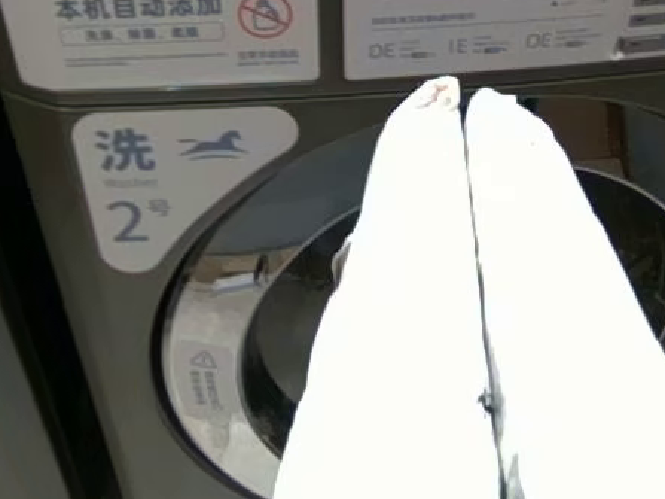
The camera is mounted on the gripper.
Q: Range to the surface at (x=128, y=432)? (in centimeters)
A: 88.2 cm
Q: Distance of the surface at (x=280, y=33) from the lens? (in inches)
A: 23.3 in
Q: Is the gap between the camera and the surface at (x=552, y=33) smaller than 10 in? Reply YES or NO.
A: NO
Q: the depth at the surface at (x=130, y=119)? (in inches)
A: 24.8 in
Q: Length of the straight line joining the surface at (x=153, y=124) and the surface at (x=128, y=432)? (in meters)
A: 0.352 m
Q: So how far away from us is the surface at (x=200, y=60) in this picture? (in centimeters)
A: 60.2 cm
